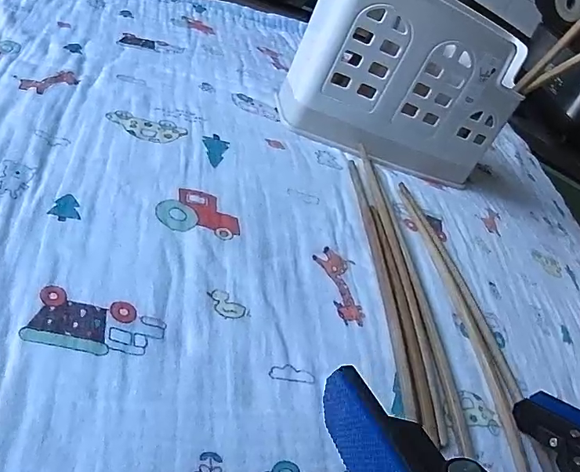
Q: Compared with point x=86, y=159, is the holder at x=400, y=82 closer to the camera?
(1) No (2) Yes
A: 1
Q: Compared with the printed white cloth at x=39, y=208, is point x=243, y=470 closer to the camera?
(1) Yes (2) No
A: 1
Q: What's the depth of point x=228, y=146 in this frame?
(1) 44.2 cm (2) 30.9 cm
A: 2
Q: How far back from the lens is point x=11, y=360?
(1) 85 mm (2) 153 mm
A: 2
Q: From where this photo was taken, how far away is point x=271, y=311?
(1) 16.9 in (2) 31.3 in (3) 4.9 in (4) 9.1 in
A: 4
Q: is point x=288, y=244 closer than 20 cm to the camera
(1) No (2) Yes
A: 1
